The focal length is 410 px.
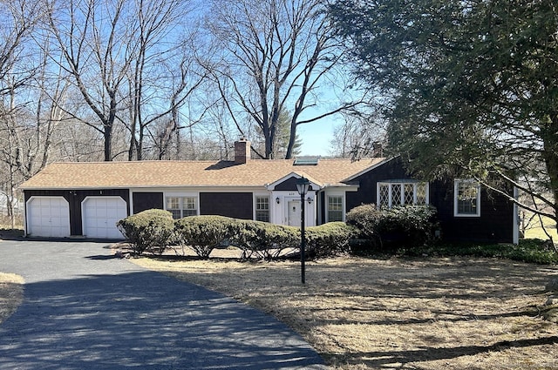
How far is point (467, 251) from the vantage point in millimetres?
15602

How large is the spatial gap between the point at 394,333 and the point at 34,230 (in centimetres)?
2065

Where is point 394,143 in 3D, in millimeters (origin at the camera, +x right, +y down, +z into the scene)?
(1842, -667, 6504)

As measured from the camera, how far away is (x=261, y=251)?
14656 millimetres

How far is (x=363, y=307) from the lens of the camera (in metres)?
7.51

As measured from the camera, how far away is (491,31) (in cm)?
466

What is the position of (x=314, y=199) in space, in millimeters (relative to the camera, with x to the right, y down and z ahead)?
(1512, 635, 17469)

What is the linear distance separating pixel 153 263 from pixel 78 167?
11812 millimetres

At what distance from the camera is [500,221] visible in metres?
16.3

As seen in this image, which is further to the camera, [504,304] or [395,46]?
[504,304]

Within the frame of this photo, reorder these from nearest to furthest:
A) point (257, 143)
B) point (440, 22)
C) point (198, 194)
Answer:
point (440, 22) → point (198, 194) → point (257, 143)

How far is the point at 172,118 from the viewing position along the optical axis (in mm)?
32938

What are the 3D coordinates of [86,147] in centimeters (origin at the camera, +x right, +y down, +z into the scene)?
(-1829, -357, 3881)

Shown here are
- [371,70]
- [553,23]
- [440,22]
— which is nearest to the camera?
[553,23]

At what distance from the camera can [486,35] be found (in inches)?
190

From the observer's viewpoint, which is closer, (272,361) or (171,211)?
(272,361)

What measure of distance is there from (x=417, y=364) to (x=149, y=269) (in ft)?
29.6

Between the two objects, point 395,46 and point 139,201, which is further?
point 139,201

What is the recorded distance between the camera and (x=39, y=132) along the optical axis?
97.1 feet

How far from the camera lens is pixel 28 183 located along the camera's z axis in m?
20.8

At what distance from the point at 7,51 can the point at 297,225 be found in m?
12.5

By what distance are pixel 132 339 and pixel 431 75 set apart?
5536 millimetres

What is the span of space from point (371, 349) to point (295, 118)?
26296mm
